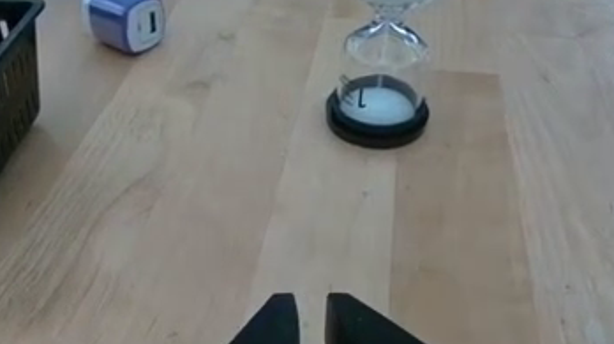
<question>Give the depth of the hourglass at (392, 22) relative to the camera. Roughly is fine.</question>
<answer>Approximately 24 cm.</answer>
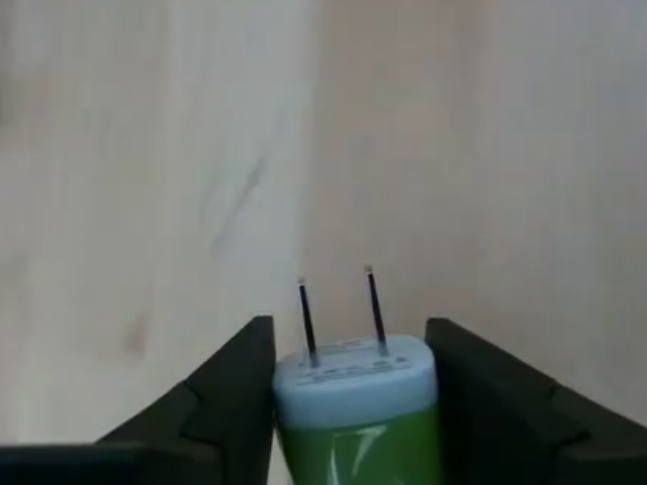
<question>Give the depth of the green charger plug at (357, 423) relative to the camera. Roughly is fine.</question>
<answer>Approximately 8 cm.</answer>
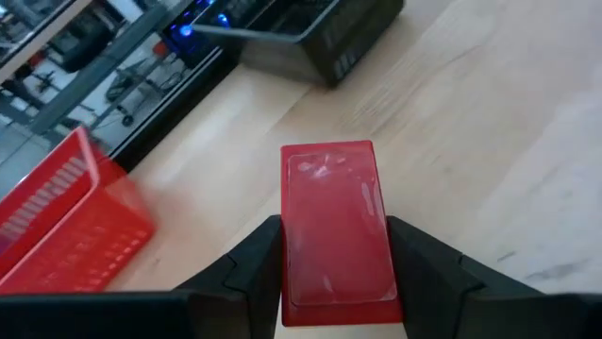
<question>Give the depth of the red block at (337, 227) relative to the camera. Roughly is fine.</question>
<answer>Approximately 9 cm.</answer>
